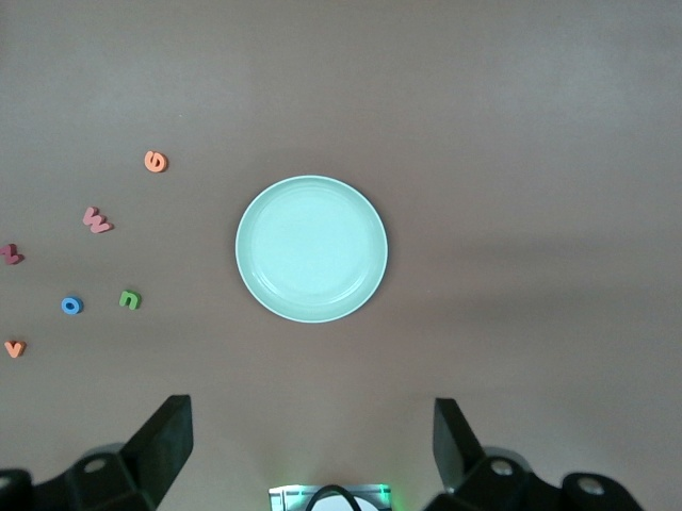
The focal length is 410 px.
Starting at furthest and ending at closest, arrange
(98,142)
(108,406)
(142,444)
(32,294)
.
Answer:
(108,406), (32,294), (98,142), (142,444)

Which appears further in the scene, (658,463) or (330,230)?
(658,463)

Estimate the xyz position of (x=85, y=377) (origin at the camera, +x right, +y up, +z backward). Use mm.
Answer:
(-385, -180, -611)

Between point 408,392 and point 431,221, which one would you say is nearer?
point 431,221

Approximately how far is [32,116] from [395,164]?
46.7 centimetres

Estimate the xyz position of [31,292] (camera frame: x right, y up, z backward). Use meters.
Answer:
(-0.442, -0.050, -0.578)

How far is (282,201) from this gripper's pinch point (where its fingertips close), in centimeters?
40.7

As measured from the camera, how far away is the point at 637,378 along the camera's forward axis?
0.60 meters

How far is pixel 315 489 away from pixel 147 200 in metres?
0.51

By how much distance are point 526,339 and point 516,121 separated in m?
0.30

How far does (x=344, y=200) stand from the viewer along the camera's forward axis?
1.768 feet

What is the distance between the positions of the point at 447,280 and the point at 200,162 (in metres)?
0.36

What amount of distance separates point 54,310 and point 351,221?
1.451 feet

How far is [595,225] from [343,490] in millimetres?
548

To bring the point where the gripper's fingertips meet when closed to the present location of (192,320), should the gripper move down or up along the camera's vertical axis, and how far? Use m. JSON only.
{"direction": "down", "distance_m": 0.032}

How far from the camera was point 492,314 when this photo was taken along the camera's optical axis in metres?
0.58

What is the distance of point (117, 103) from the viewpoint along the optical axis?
0.52 metres

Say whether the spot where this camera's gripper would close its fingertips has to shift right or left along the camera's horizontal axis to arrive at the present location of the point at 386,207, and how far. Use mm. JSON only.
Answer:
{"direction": "right", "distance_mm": 67}

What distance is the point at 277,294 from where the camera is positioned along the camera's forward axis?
57.2 centimetres

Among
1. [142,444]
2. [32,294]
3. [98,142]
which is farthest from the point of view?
[32,294]

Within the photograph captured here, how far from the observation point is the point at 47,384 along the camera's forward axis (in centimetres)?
61.4

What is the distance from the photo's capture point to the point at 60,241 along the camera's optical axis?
56.0 cm

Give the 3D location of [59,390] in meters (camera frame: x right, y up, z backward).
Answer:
(-0.429, -0.201, -0.616)

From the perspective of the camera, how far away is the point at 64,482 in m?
0.10

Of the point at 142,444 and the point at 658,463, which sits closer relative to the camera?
the point at 142,444

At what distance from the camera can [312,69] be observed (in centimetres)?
50.6

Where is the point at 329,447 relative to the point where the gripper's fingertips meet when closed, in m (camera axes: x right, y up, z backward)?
(-0.011, -0.235, -0.471)
